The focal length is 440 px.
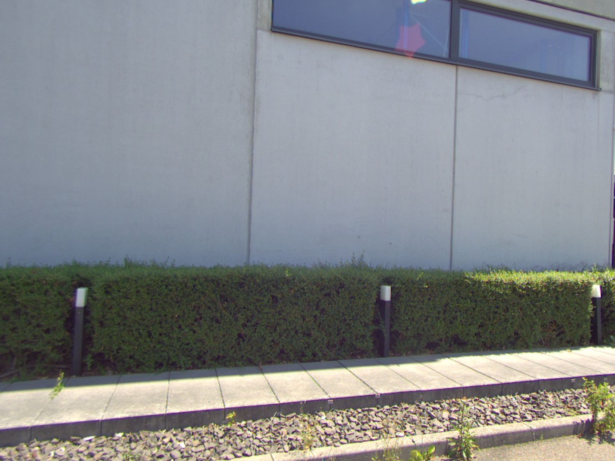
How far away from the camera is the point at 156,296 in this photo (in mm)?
3974

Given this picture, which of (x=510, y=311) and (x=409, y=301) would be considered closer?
(x=409, y=301)

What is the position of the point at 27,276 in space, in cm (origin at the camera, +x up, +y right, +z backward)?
(-37, -237, -384)

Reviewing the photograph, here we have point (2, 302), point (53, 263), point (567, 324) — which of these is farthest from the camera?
point (567, 324)

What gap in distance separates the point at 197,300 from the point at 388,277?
201 cm

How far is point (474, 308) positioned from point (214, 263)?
308 centimetres

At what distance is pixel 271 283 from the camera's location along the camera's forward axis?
14.2ft

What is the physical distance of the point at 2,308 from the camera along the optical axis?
3.67 m

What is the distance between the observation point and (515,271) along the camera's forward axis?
538 centimetres

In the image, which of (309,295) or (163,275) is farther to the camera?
(309,295)

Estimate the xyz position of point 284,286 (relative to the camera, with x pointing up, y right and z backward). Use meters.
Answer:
(-0.53, -0.22, -4.35)

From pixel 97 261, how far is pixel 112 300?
4.18 ft

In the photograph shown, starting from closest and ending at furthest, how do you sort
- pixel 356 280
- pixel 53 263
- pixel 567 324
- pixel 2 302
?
pixel 2 302
pixel 356 280
pixel 53 263
pixel 567 324

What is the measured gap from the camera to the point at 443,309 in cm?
485

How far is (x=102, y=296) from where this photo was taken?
12.7 feet

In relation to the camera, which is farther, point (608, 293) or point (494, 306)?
point (608, 293)

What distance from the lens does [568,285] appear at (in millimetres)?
5302

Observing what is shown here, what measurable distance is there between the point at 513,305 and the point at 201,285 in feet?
11.7

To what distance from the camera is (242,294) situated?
4.21m

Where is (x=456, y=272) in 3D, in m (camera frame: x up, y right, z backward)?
(-0.55, 2.03, -5.92)

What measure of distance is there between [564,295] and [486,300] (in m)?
1.15

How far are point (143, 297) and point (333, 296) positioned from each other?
1.80 metres

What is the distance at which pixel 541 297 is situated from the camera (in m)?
5.19
